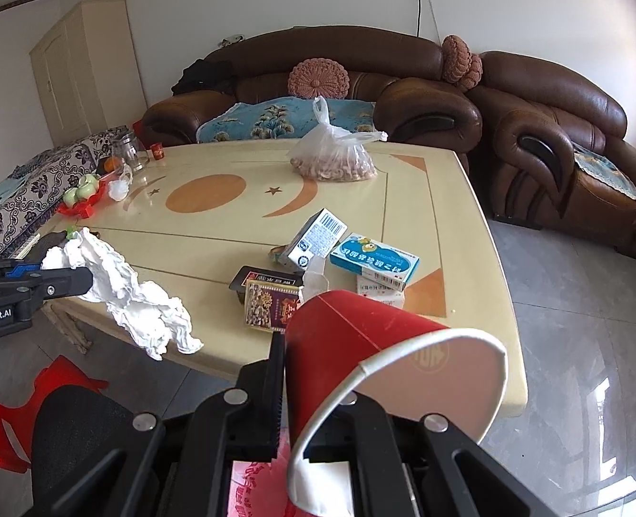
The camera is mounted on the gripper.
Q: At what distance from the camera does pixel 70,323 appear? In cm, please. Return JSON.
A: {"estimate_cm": 75.1}
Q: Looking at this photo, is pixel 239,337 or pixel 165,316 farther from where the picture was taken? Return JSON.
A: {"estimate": "pixel 239,337"}
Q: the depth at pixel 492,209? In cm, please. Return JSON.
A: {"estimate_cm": 130.5}
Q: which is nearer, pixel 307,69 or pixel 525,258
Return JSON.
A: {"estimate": "pixel 525,258"}
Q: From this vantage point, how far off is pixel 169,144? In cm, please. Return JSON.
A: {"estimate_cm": 152.9}
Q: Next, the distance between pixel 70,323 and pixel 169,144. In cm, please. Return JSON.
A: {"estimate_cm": 121.9}
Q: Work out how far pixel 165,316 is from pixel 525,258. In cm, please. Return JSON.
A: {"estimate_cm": 141.0}
